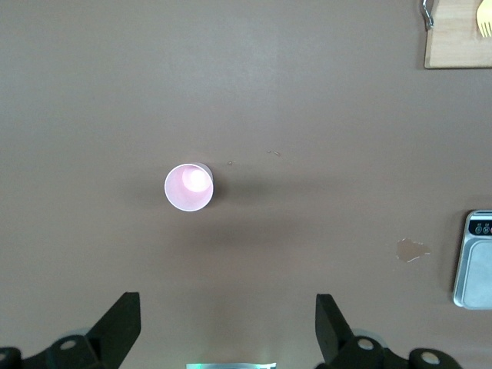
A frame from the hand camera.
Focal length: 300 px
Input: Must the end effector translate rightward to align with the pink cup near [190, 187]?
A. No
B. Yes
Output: A.
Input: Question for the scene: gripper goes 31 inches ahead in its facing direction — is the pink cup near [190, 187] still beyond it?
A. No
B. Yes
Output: A.
